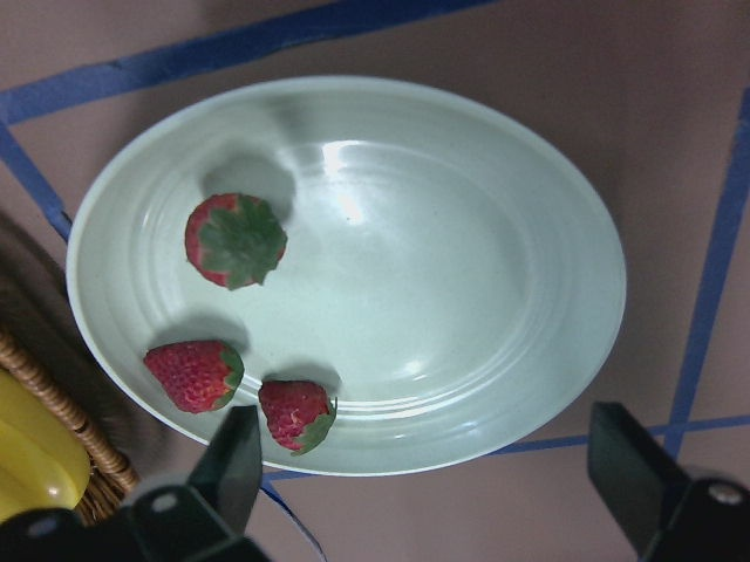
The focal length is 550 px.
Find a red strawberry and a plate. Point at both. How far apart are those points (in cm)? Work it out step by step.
Red strawberry: at (199, 374), depth ≈ 21.7 cm
Plate: at (447, 287), depth ≈ 21.2 cm
Offset in the image plane ≈ 10.3 cm
Depth offset = 21.7 − 21.2 = 0.5 cm
Straight-line distance = √(offset in the image plane² + depth offset²) = √(10.3² + 0.5²) = 10.3 cm
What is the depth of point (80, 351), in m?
0.247
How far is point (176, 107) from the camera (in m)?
0.168
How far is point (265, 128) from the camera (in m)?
0.157
